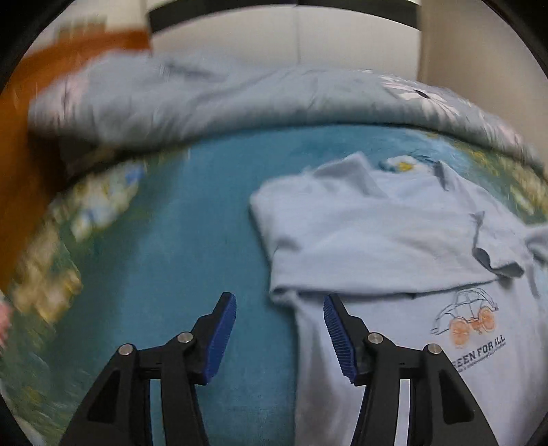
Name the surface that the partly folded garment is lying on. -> It is lying on a bed covered with teal floral bedding.
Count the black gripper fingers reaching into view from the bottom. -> Two gripper fingers
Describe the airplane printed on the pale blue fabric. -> The print on the pale blue fabric is a car with orange wheels, not an airplane.
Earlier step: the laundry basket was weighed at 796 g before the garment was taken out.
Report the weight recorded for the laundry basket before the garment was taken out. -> 796 g
Depth-wise, which is further back, the bed sheet at (192, 223) or the surface at (328, 143)? Use a full sentence. -> In terms of distance to the camera, between the bed sheet at (192, 223) and the surface at (328, 143) the larger belongs to the surface at (328, 143).
